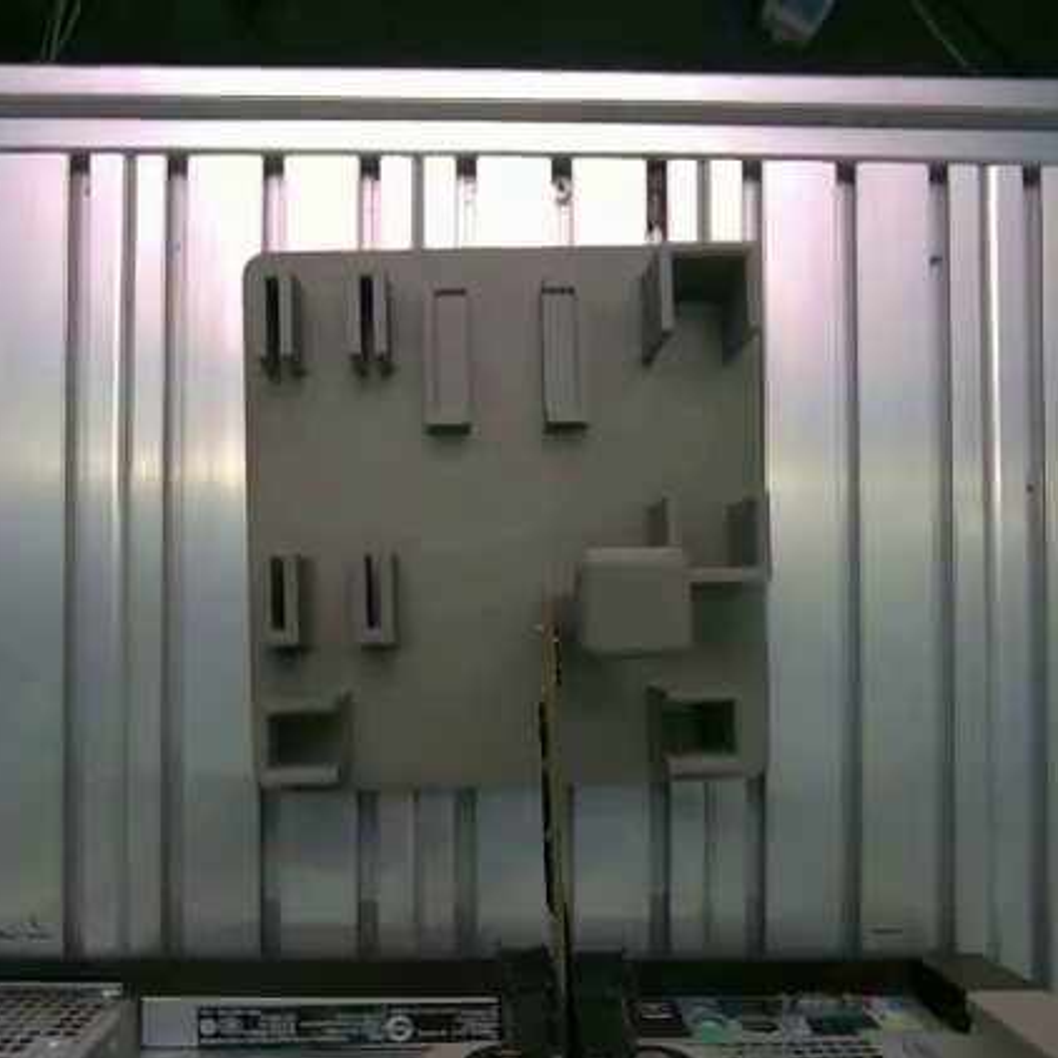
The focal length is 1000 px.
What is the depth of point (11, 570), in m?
0.402
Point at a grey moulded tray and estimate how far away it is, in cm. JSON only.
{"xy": [492, 437], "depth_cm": 39.8}
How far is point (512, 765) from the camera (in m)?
0.398
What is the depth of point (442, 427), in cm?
39.0
